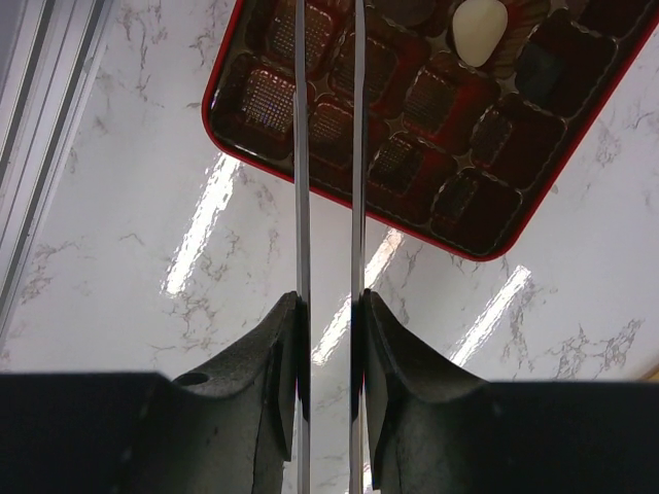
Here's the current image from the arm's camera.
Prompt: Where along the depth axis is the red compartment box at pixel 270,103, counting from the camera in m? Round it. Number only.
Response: 0.24

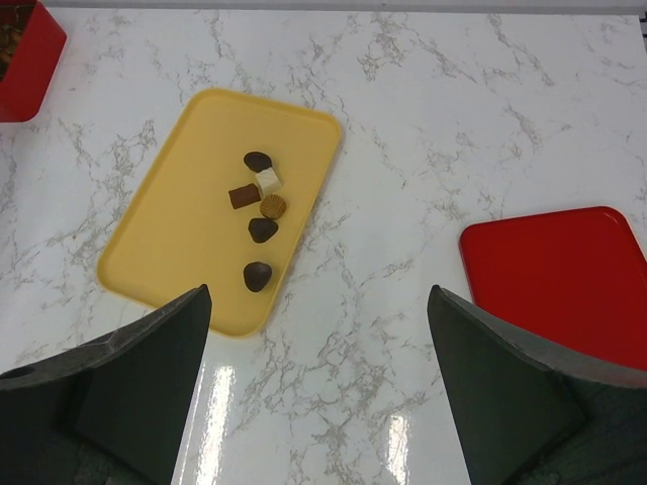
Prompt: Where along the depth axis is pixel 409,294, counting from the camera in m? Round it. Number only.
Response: 0.43

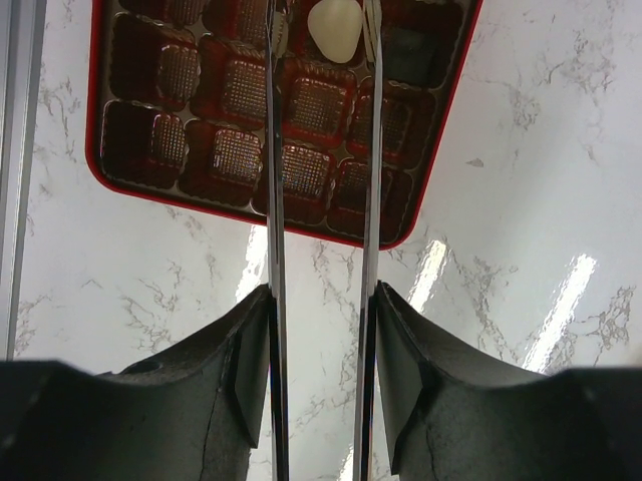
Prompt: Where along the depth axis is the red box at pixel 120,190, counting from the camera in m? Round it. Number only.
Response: 0.21

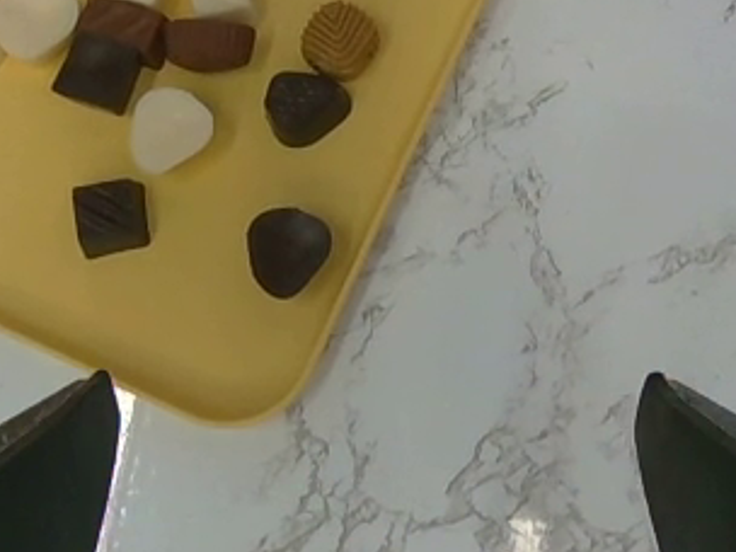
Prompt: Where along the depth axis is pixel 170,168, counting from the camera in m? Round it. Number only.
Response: 0.37

